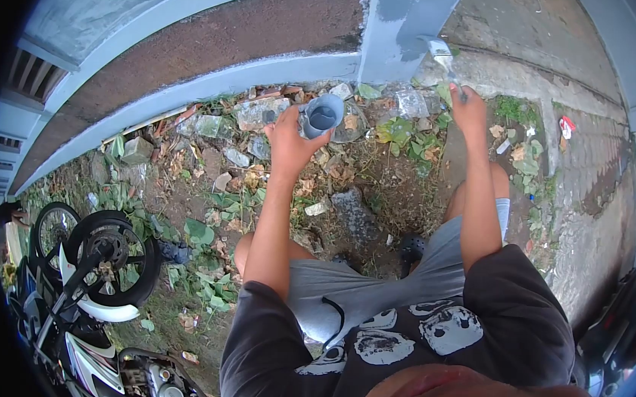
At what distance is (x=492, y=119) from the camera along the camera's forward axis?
0.78 meters

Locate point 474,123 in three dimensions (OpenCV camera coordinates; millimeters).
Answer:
(291, -140, 346)

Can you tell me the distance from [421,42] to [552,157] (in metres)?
0.97

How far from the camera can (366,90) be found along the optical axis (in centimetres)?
71.6

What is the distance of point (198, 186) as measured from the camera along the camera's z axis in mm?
892

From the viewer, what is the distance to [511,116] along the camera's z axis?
75.6cm

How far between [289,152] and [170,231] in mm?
863

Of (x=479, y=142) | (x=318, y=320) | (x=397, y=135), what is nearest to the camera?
(x=479, y=142)

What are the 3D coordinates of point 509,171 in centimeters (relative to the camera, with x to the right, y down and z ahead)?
(89.7, -11.9, 81.7)

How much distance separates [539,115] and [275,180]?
126.3 cm

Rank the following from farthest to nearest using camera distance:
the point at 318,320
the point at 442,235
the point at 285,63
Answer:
the point at 285,63
the point at 442,235
the point at 318,320

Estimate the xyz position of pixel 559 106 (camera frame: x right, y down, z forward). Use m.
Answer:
(1.340, -0.510, 0.676)

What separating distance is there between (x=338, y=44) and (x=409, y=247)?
0.75m

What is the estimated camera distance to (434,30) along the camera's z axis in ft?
1.30

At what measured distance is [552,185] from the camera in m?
0.76

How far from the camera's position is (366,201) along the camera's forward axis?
0.85 m

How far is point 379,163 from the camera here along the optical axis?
82.5cm

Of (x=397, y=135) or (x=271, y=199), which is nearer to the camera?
(x=271, y=199)

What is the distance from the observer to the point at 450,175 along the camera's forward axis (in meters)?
0.81

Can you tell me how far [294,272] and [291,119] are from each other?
31.0cm

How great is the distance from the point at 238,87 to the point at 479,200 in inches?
31.11

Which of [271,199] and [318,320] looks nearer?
[271,199]
